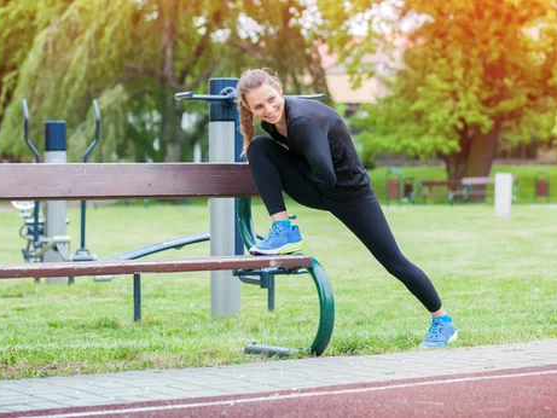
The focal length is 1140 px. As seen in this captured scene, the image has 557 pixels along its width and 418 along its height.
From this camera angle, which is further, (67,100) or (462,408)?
(67,100)

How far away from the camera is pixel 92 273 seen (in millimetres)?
5177

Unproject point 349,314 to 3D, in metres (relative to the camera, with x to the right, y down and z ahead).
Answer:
(0.51, 0.75, 8.15)

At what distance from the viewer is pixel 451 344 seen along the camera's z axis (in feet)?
20.0

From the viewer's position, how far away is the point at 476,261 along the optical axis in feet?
41.9

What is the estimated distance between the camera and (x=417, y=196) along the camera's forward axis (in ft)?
114

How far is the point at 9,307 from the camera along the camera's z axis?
373 inches

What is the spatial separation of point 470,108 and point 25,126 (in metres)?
24.6

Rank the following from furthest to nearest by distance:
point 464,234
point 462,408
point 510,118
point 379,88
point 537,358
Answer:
point 379,88, point 510,118, point 464,234, point 537,358, point 462,408

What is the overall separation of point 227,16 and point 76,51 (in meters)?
4.77

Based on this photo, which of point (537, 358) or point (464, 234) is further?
point (464, 234)

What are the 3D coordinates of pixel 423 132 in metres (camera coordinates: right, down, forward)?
(4.60, -2.43, 36.24)

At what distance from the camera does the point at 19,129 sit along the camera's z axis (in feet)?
102

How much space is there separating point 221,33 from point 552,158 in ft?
110

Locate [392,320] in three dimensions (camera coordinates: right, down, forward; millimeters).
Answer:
(761, 749, 7651)

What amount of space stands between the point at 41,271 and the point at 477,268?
7459mm

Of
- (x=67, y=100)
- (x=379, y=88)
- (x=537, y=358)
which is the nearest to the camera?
(x=537, y=358)

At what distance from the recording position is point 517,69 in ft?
117

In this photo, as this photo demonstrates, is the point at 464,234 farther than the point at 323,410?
Yes

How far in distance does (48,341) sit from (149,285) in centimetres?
438

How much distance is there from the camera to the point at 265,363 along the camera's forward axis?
18.4 feet

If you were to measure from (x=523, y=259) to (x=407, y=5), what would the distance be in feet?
75.9

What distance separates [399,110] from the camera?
37140 mm
